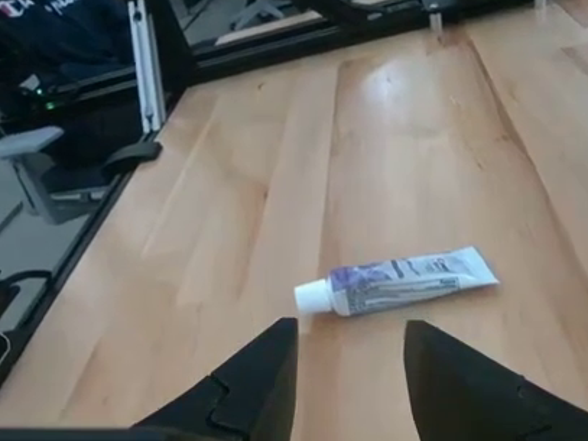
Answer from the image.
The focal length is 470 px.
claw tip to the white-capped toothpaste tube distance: 5 in
